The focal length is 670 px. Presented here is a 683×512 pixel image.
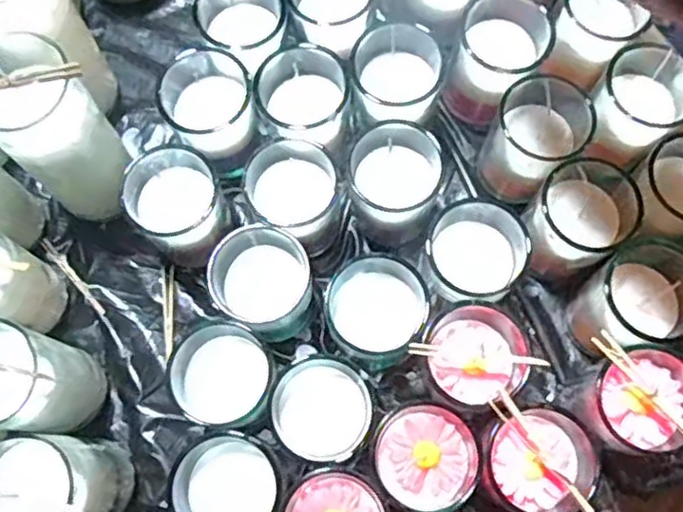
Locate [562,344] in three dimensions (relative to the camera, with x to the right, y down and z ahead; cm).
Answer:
(17.8, 7.1, 54.1)

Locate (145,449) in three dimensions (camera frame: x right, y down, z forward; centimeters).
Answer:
(-15.1, 14.9, 51.3)

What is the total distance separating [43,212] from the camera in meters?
0.567

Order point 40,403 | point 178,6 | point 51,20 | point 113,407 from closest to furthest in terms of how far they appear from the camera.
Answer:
point 40,403 → point 51,20 → point 113,407 → point 178,6

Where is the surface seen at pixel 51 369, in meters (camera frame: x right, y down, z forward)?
(-0.195, 0.076, 0.448)

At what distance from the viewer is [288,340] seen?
1.781 ft

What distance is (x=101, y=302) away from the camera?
0.547m

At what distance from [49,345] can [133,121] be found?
0.738 feet

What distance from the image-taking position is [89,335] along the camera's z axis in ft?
1.781

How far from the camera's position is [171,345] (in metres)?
0.539

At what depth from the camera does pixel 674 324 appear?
49.2 centimetres

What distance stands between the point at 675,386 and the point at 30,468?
431 millimetres

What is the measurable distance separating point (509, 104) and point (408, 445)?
11.03 inches

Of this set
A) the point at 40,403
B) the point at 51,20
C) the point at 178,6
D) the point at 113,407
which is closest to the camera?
the point at 40,403

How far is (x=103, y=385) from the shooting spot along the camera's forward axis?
0.533 meters

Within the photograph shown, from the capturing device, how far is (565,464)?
0.444 meters

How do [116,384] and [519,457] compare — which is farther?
[116,384]

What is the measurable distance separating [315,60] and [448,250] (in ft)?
0.630

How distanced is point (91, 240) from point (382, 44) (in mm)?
287

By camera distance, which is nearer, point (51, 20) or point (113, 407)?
point (51, 20)

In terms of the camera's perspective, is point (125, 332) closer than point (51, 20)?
No

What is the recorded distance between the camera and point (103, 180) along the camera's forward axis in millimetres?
524

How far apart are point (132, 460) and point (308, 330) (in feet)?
0.557
